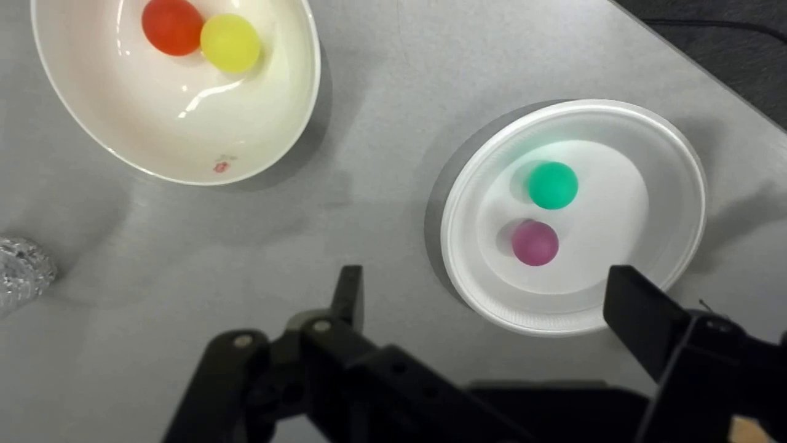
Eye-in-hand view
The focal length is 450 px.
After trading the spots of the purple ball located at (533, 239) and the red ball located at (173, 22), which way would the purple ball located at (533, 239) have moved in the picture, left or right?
left
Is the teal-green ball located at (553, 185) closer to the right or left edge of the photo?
right
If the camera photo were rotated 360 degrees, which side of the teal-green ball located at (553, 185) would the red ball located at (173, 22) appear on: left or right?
left
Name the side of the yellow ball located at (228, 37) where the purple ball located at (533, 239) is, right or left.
right
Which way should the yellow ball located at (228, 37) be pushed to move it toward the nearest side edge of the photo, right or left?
left
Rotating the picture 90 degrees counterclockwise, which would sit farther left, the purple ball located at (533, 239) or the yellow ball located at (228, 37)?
the yellow ball
